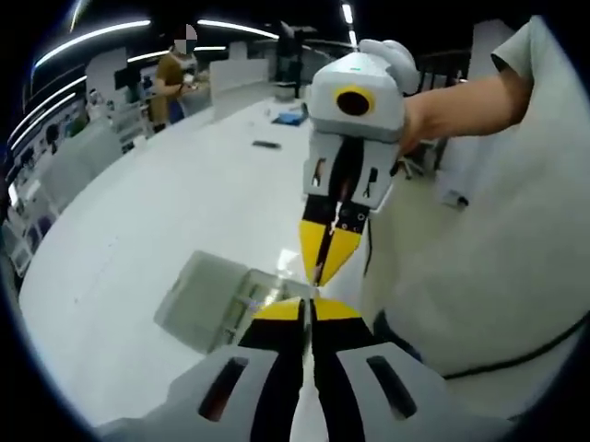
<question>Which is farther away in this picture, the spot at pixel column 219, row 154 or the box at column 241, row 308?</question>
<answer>The spot at pixel column 219, row 154.</answer>
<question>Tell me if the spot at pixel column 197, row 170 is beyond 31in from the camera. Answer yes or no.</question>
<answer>No.</answer>
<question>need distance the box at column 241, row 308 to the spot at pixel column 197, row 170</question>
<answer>~19.1in.</answer>
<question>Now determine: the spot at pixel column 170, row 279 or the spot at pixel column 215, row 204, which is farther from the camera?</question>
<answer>The spot at pixel column 215, row 204.</answer>
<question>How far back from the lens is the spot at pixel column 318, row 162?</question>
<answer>~6.4in.</answer>
